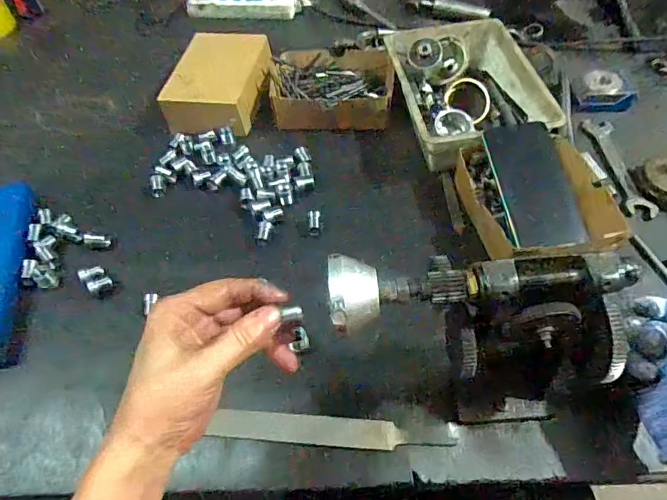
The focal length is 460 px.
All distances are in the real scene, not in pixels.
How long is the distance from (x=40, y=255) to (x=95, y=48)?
15.87 inches

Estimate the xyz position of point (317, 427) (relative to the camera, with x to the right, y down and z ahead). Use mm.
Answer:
(-14, 155, 399)

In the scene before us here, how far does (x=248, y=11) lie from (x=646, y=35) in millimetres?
697

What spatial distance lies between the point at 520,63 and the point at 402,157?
20.9cm

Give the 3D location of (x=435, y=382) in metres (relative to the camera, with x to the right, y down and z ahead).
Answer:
(0.092, 0.119, 0.411)

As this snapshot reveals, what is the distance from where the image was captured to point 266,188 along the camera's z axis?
57.5cm

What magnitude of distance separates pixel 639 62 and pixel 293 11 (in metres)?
0.595

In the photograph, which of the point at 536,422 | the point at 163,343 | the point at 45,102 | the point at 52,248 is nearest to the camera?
the point at 163,343

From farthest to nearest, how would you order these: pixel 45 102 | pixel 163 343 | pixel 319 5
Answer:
pixel 319 5 → pixel 45 102 → pixel 163 343

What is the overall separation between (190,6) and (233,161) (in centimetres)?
42.9

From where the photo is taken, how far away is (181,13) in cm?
83.9

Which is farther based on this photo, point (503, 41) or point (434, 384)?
point (503, 41)

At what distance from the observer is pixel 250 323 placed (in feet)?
0.888

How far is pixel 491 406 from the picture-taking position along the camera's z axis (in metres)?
0.404

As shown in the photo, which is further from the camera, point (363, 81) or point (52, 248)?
point (363, 81)

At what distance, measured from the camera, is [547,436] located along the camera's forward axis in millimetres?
392

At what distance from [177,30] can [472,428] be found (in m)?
0.814

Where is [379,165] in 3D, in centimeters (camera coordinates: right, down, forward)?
(6.1, -11.2, 60.1)

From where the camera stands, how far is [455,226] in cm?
54.0

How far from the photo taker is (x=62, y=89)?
679 millimetres

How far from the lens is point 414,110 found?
0.585m

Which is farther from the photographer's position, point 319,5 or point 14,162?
point 319,5

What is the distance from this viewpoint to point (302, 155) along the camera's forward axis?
0.608 metres
